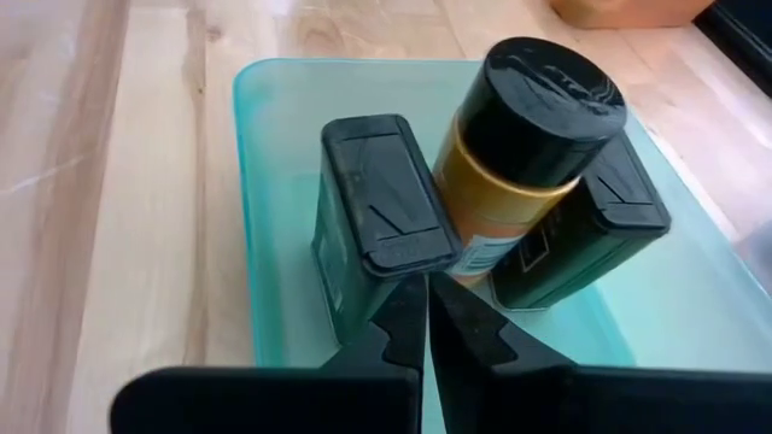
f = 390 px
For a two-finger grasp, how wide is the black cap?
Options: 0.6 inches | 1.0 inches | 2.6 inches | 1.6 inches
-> 1.6 inches
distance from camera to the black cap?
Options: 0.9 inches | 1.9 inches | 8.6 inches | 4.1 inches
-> 4.1 inches
